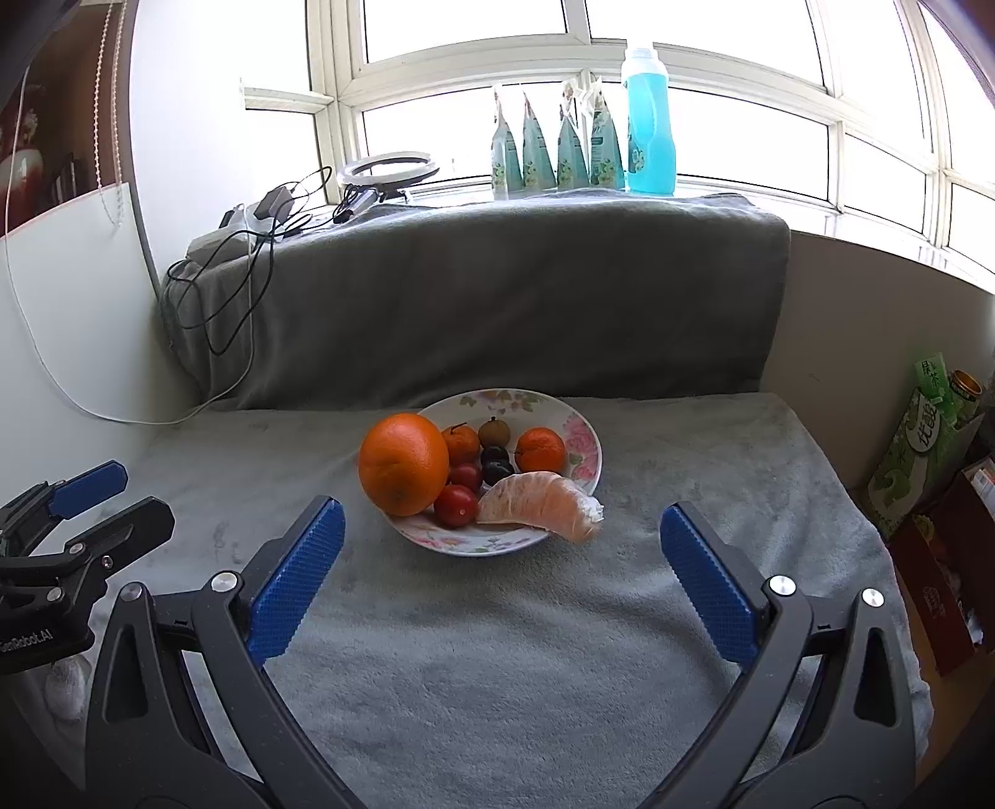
Does the width of the peeled pomelo segment @ (547, 501) fall short of 5 cm? True or false?
true
If someone dragged the peeled pomelo segment @ (547, 501) to the plate @ (523, 408), would that drag bring the object closer to the camera or farther from it?
farther
